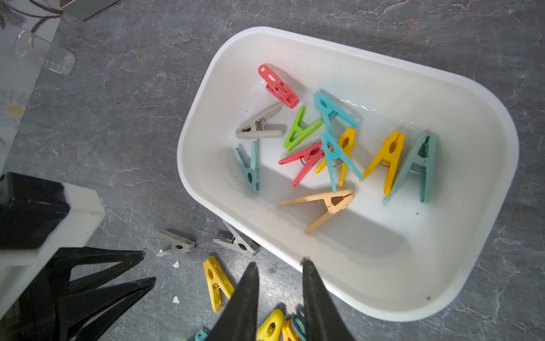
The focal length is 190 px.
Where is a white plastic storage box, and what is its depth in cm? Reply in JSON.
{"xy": [394, 256], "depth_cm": 17.8}
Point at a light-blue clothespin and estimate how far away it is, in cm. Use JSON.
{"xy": [419, 162], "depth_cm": 17.1}
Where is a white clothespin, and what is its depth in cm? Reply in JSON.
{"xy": [239, 243], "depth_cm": 22.0}
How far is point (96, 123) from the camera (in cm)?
33.9
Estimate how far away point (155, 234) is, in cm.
27.2
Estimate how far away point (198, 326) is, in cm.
23.7
